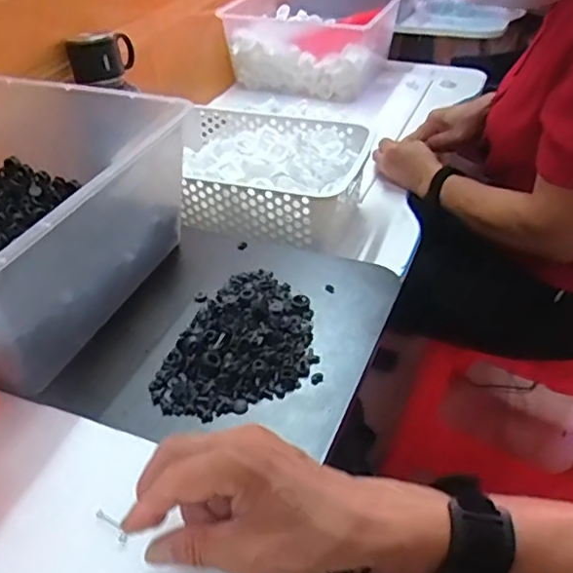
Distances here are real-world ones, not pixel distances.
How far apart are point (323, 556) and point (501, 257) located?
58.7cm

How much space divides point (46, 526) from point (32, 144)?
17.01 inches

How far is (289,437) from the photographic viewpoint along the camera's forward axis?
444 mm

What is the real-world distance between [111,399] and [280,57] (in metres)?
0.833

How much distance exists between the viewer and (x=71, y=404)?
473 mm

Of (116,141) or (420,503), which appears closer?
(420,503)

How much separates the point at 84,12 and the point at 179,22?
0.181 metres

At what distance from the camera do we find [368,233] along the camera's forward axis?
82.6cm

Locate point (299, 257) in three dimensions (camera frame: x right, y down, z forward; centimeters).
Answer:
(1.3, -2.9, 61.4)

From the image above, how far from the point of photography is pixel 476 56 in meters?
1.946

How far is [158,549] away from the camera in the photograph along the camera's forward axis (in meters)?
0.323

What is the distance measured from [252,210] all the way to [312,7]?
814mm

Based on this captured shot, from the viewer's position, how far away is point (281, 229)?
73.3 centimetres

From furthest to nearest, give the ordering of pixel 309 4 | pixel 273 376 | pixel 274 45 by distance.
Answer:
pixel 309 4
pixel 274 45
pixel 273 376

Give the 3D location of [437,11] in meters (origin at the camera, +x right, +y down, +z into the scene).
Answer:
(0.323, -0.591, 1.331)

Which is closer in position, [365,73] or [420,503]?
[420,503]

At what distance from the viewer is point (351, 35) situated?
1.045 m

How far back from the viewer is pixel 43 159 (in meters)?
0.658

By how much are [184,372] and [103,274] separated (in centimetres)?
12.1

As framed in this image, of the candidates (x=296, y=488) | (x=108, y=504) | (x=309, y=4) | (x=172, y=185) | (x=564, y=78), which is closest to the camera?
(x=296, y=488)

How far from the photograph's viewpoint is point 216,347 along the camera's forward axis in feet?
1.609

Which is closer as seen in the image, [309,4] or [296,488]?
[296,488]

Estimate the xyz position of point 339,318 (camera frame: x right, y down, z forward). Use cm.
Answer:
(4.7, 2.9, 53.9)
